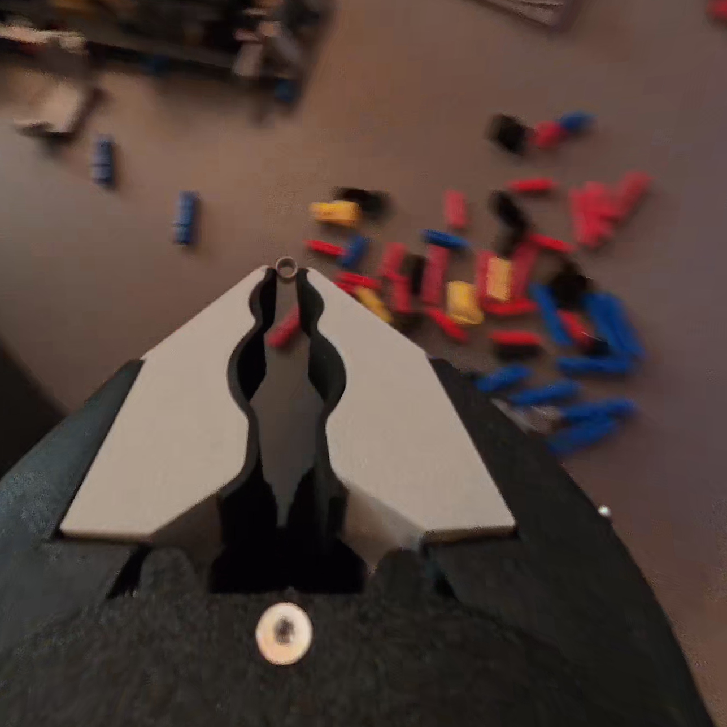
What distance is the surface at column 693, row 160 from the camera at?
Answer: The surface at column 693, row 160 sits about 20.1 cm away.
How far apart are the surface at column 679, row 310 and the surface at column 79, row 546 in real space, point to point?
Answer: The distance is about 20.6 cm.
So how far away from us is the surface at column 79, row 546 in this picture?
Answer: The surface at column 79, row 546 sits about 6.0 cm away.
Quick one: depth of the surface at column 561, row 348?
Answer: 18.3 cm.
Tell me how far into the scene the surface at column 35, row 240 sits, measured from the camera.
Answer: It's 17.5 cm away.
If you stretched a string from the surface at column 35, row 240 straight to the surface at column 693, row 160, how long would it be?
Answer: The distance is about 27.8 cm.
